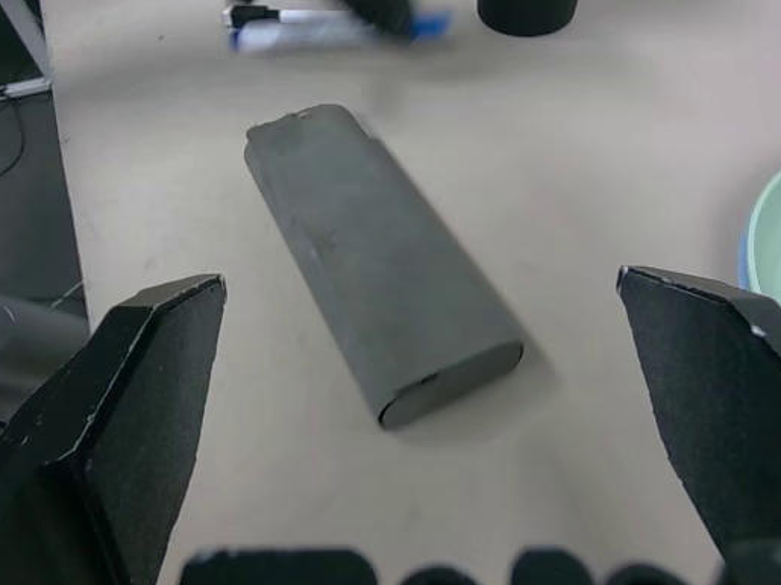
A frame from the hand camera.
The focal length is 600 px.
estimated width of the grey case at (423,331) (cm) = 5.9
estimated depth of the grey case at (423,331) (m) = 0.204
